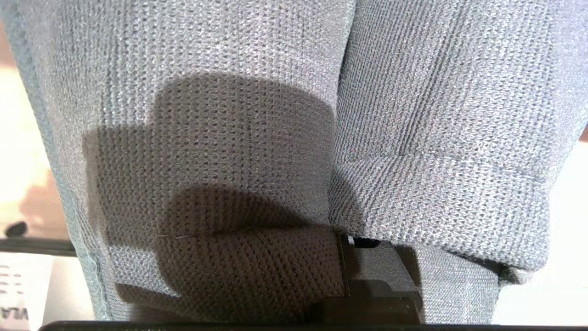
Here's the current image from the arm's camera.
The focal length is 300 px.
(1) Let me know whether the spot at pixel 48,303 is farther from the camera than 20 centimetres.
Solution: yes
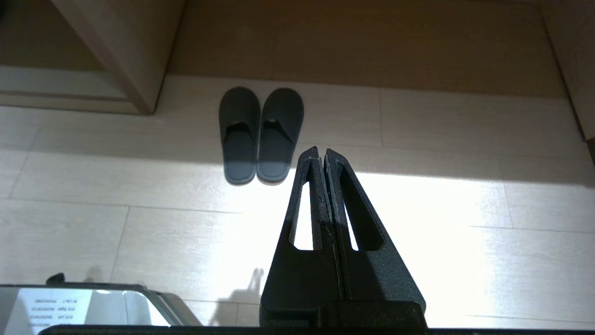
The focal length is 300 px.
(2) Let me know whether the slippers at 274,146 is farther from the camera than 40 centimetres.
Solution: yes
